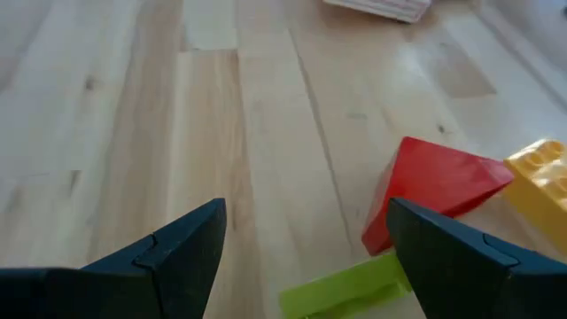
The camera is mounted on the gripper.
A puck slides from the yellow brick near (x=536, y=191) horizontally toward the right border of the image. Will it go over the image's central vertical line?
no

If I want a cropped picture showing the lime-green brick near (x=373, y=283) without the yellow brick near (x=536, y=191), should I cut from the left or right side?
right

